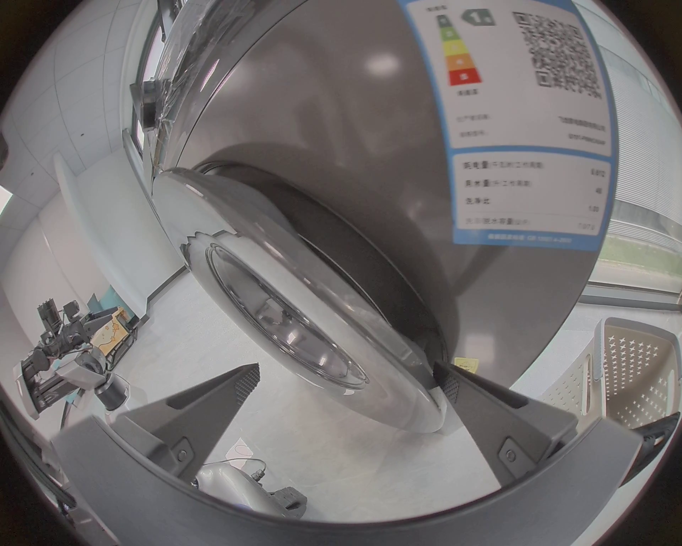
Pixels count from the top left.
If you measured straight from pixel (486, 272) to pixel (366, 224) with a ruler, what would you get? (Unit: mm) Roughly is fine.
59 mm
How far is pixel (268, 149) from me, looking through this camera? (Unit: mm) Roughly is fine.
83 mm
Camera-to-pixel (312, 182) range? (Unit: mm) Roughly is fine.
85 mm
